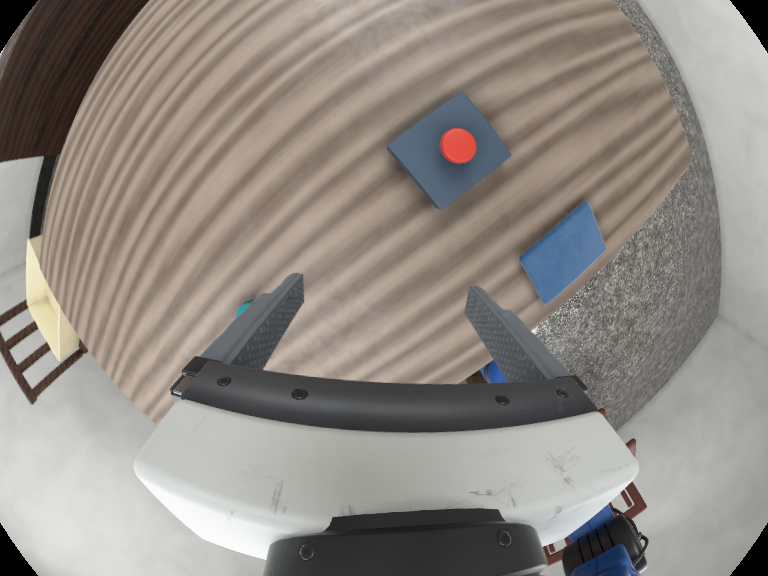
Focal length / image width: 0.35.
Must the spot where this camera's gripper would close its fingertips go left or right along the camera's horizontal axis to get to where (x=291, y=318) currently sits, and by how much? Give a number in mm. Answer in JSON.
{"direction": "left", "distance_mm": 65}

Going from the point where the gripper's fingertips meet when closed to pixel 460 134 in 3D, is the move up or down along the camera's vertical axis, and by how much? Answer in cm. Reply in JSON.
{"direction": "up", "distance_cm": 18.4}

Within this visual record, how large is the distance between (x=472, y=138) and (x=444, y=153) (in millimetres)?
40

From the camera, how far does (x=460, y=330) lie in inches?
17.38

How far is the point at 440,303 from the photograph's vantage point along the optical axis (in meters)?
0.423

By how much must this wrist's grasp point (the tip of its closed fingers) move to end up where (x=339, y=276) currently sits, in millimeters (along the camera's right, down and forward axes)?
(-69, -22, 196)

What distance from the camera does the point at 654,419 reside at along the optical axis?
153.8 centimetres

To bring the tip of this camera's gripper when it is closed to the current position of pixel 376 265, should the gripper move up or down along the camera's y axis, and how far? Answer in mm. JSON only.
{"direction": "up", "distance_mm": 38}

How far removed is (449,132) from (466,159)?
38mm

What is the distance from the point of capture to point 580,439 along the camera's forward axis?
0.170 ft

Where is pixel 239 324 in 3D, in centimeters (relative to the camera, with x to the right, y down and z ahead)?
(-7.0, 1.8, 11.8)

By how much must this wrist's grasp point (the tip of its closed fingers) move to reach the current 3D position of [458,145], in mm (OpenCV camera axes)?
(85, -171, 71)

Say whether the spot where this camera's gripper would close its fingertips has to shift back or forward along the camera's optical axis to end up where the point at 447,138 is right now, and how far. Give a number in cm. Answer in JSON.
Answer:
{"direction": "forward", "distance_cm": 6.8}

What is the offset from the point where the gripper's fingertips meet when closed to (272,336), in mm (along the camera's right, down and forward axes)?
(-63, 22, -70)

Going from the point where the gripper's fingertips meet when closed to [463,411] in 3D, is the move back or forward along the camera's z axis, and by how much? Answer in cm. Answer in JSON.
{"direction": "back", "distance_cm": 14.2}

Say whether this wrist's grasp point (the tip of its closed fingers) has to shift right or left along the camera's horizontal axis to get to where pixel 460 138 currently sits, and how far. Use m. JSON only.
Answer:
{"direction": "right", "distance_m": 0.088}

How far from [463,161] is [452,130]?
40mm

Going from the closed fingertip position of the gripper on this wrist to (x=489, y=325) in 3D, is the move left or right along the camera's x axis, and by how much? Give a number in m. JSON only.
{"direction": "right", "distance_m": 0.065}

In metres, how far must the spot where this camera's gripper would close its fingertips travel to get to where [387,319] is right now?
0.228

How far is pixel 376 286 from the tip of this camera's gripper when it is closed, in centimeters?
20.3
